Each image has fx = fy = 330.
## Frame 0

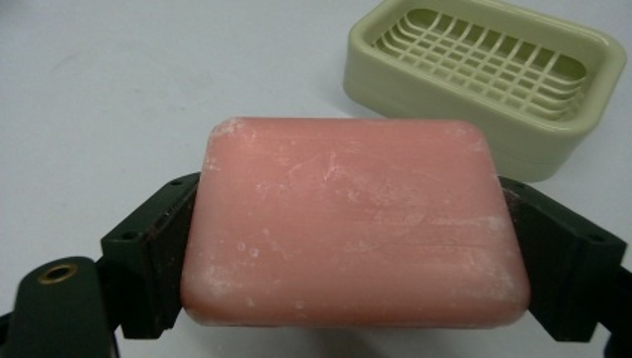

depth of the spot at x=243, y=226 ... 2.8 in
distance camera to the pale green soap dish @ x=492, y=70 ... 7.0 in
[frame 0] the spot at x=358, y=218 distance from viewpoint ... 2.8 in
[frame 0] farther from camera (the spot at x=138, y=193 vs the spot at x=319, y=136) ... the spot at x=138, y=193
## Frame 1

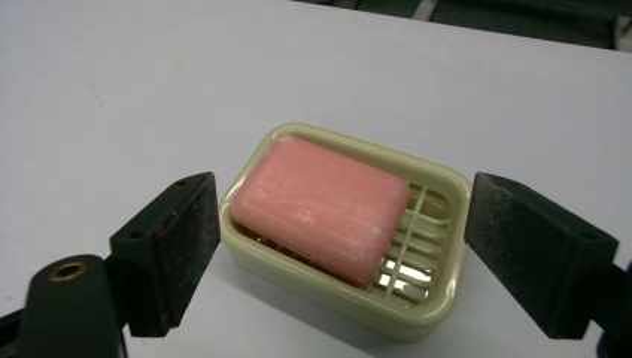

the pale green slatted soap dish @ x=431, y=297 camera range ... 5.5 in
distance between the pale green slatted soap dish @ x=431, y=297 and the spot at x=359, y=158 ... 3.2 in
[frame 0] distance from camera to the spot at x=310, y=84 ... 7.8 in
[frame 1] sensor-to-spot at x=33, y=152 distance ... 9.6 in
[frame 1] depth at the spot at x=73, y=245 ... 7.8 in
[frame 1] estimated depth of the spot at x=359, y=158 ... 7.3 in
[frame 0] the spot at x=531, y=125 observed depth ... 5.3 in
